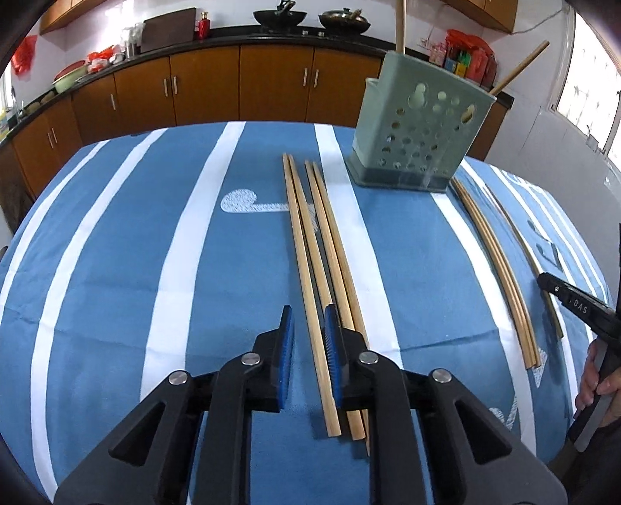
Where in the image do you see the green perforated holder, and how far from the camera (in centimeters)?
(419, 131), 19.3 centimeters

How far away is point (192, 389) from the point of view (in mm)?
61

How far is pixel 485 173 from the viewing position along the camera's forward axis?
35.4 centimetres

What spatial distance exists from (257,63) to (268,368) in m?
1.33

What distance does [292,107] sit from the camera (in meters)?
1.16

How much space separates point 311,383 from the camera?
0.12 metres

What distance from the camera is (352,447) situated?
0.318ft

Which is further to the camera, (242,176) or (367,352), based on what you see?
(242,176)

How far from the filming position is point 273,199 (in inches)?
8.32

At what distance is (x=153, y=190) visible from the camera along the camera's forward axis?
20.3 centimetres

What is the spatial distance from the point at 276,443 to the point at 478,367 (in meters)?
0.15

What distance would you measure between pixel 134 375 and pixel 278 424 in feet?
0.30

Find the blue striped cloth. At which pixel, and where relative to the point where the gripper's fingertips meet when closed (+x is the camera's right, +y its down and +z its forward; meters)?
(116,272), offset (-0.151, -0.019, 0.011)

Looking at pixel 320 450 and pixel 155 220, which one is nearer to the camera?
pixel 320 450

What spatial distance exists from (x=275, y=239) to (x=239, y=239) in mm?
28

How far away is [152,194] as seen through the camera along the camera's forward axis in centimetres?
19.9

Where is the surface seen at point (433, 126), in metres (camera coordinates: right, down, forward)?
(0.120, -0.122, 0.187)

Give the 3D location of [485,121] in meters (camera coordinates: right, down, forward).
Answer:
(1.321, -0.986, 1.238)

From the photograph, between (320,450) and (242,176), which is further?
(242,176)
